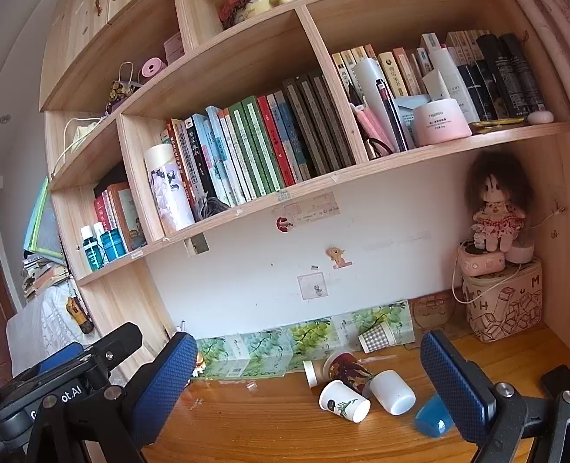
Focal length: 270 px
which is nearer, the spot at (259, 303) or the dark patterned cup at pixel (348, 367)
The dark patterned cup at pixel (348, 367) is closer.
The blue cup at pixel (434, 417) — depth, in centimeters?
It's about 30.2cm away.
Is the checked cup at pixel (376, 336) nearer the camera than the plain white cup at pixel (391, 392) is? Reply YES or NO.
NO
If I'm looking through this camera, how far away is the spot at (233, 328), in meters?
It's 0.810m away.
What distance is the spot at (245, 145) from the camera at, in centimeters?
52.0cm, roughly.
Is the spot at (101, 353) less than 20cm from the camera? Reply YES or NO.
YES
